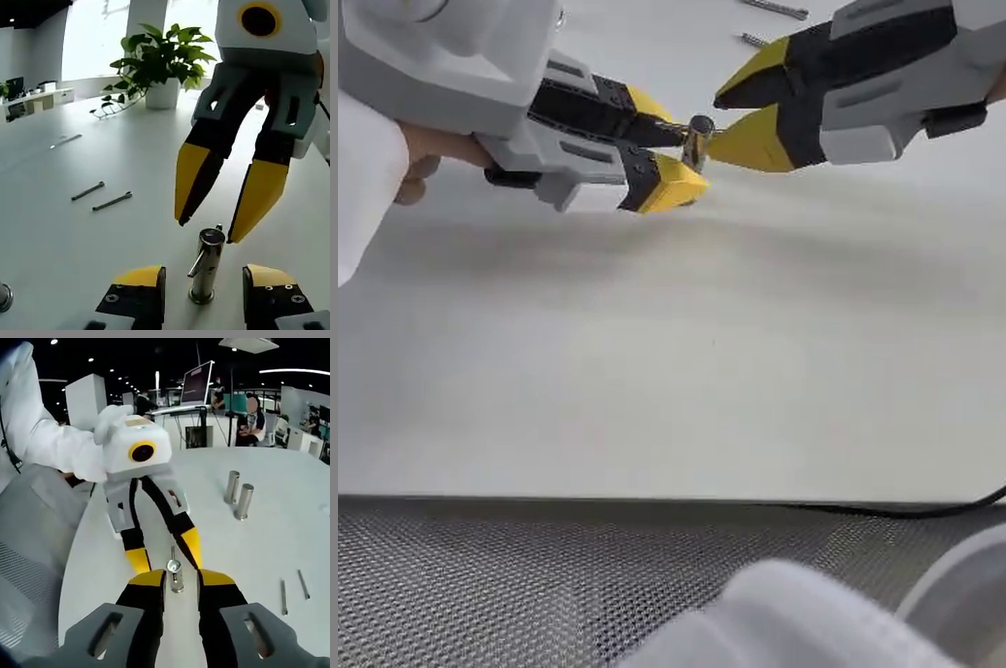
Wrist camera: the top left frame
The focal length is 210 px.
Q: Could you tell me how far apart pixel (225, 195) and the upright metal pin at (206, 250) really are?
A: The direct distance between pixel (225, 195) and the upright metal pin at (206, 250) works out to 6.4 inches.
Q: Does pixel (225, 195) fall at a range of less than 18 inches from the camera? Write 1 for yes and 0 for no.
A: 1
Q: How far do you reckon pixel (143, 315) is from pixel (37, 101)?
A: Taking depth into account, pixel (143, 315) and pixel (37, 101) are 148.3 inches apart.
Q: Given the upright metal pin at (206, 250) and pixel (137, 92), return the one farther from the camera.
A: Ranking the upright metal pin at (206, 250) and pixel (137, 92) by depth, the farther comes out as pixel (137, 92).
Q: In the actual world, pixel (137, 92) is how far from pixel (50, 268)?
A: Straight-line distance, pixel (137, 92) to pixel (50, 268): 26.0 inches.
